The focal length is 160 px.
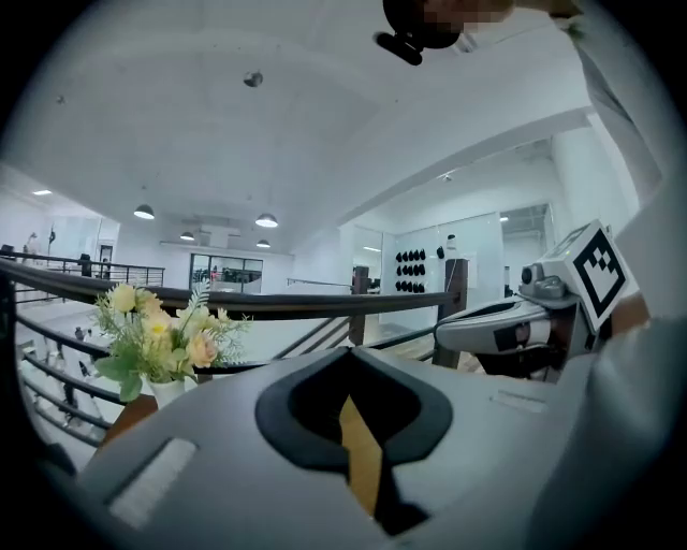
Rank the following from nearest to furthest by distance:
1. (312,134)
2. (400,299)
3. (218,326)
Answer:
(218,326) < (400,299) < (312,134)

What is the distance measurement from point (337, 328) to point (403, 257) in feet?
8.571

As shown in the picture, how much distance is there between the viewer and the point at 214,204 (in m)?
3.755

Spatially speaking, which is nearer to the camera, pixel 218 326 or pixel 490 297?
pixel 218 326

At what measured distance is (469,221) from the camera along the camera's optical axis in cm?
263.8

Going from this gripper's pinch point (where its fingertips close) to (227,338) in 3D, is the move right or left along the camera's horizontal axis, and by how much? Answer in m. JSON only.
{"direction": "left", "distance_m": 0.170}

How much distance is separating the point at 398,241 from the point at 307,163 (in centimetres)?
284.4

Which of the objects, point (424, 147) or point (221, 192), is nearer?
point (424, 147)

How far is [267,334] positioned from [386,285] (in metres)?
3.068

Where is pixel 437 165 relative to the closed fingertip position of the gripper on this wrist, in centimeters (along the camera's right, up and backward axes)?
(83.4, 102.1, -111.6)

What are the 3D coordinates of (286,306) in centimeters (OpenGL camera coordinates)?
(-17.5, -10.5, -44.9)

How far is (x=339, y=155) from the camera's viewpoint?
108.57 inches

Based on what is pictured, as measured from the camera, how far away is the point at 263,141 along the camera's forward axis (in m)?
2.216

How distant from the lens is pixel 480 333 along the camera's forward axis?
0.110 meters

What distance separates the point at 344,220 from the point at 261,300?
2765 millimetres

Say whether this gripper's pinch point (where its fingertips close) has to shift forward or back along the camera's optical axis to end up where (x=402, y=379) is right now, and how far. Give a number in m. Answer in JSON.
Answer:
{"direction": "back", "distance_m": 0.047}

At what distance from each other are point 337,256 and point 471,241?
2.702 m

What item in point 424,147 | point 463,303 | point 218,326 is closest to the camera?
point 218,326

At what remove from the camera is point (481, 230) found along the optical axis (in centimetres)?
244.9

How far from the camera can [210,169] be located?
2.516m

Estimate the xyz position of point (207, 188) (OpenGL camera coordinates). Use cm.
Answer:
(-346.6, 205.8, -306.0)

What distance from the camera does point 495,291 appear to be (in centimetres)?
218.7

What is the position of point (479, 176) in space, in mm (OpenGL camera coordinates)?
(2314, 1636, -2105)

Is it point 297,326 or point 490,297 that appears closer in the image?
point 297,326

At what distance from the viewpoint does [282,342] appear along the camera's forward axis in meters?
1.821

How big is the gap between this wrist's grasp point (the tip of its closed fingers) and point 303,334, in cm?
206.8

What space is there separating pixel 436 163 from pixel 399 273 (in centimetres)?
302.2
